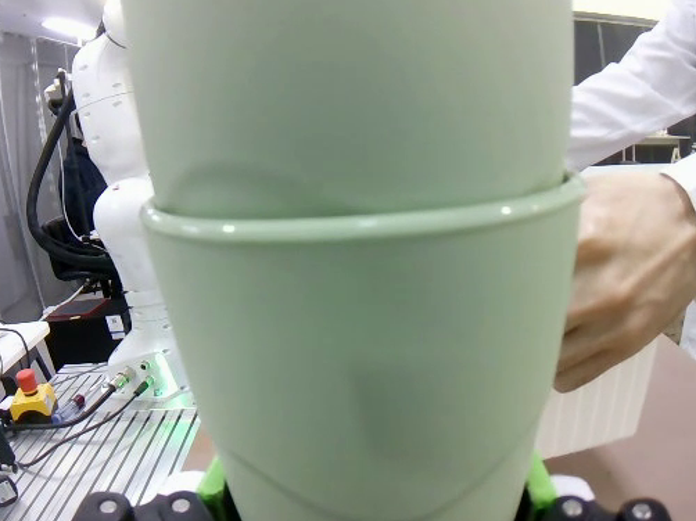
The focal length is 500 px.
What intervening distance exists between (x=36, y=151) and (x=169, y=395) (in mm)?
4283

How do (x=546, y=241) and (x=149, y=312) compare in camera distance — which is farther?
(x=149, y=312)

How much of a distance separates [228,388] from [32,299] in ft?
15.23

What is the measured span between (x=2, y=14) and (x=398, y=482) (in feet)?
15.35

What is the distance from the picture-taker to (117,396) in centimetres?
82.7

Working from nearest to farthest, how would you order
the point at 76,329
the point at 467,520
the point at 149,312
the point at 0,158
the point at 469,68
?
the point at 469,68 < the point at 467,520 < the point at 149,312 < the point at 76,329 < the point at 0,158

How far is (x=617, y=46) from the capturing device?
5.59 meters

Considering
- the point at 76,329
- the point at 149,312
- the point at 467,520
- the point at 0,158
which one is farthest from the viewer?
the point at 0,158

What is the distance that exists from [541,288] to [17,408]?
987 mm

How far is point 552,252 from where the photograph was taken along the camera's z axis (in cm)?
6.5

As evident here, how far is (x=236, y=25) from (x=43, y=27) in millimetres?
5191

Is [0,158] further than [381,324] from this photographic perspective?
Yes

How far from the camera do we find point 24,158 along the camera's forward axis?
380.2 centimetres

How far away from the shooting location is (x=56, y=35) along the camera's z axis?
4074 millimetres

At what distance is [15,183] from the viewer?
11.972 ft

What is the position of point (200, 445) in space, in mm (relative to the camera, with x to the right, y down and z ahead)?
(-158, 197, 496)

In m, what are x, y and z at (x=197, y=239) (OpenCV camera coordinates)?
(-0.019, -0.003, 0.061)

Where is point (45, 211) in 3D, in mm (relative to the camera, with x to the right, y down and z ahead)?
(-2841, -477, 4115)

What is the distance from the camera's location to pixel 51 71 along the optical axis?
13.698 ft

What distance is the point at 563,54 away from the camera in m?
0.06

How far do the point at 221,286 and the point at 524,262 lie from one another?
0.04m

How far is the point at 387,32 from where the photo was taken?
0.165ft

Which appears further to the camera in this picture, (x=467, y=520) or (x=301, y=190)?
(x=467, y=520)
